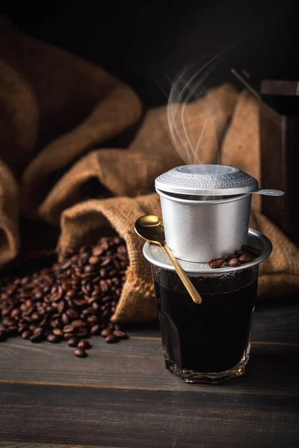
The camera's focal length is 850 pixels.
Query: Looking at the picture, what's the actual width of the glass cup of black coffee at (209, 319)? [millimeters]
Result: 68 millimeters
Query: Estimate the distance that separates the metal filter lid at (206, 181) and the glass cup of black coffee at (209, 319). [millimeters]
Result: 99 millimeters
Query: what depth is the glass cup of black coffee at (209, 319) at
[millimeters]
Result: 594 millimeters
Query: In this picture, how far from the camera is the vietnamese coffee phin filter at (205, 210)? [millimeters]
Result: 571 millimeters
